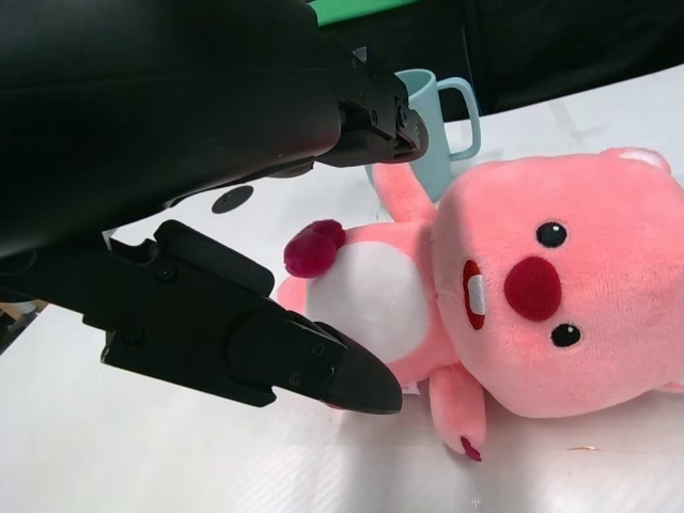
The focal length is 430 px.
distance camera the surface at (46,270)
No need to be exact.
3 inches

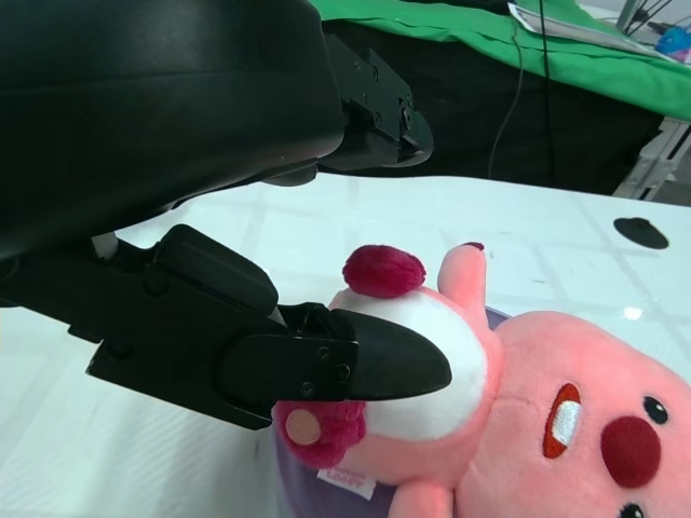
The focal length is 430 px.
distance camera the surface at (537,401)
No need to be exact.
6 inches

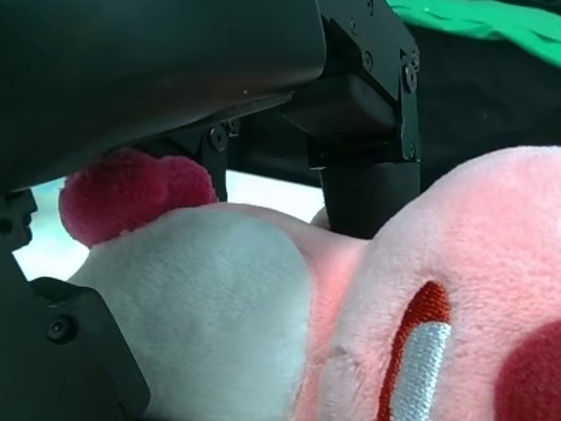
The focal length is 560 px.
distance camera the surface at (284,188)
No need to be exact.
18 inches

